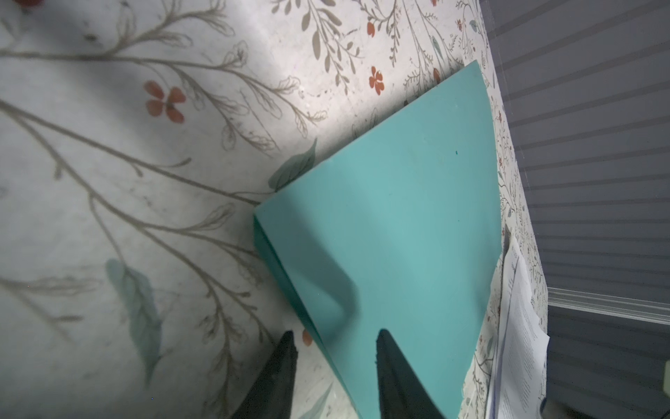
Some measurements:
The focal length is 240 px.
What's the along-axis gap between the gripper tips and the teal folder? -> 4.3 cm
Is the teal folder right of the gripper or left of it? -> right
